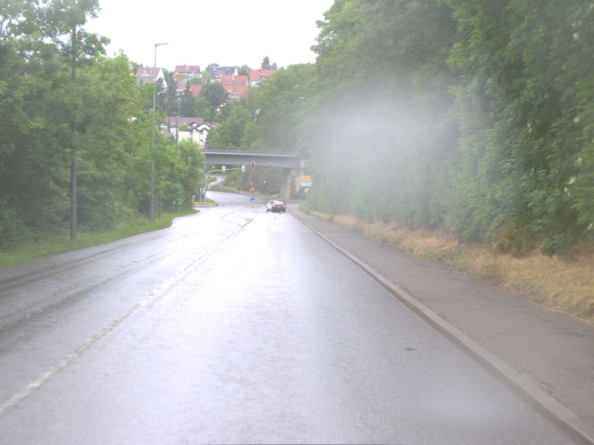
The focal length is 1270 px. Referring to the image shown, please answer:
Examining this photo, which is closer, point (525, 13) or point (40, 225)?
point (525, 13)

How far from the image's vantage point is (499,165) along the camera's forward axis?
29.2 metres

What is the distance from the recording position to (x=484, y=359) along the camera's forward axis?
11.9 m

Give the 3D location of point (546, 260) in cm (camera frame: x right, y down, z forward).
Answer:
(452, 69, 2308)

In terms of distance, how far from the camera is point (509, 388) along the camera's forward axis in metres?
10.4

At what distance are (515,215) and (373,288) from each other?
25.1ft

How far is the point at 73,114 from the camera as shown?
37.6 metres

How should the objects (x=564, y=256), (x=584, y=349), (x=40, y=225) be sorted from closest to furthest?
(x=584, y=349) → (x=564, y=256) → (x=40, y=225)

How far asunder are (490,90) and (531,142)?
4688 mm

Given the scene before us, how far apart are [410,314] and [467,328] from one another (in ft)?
7.98

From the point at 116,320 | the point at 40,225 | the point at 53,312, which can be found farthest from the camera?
the point at 40,225

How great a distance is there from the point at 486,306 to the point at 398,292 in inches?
122

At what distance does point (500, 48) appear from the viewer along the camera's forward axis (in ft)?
96.7

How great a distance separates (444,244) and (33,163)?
13.5m

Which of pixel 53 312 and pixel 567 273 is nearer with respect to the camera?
pixel 53 312

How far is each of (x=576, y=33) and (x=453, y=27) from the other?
49.3 ft

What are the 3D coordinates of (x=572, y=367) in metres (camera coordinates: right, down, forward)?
(2.45, 1.28, 11.30)

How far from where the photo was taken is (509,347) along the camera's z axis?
1255 centimetres

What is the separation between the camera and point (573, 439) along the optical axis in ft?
26.7

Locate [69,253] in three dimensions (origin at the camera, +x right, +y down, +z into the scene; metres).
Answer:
(-6.10, 0.83, 34.03)

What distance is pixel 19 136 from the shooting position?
34283 millimetres

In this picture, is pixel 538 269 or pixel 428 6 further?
pixel 428 6

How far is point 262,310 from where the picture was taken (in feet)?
58.4
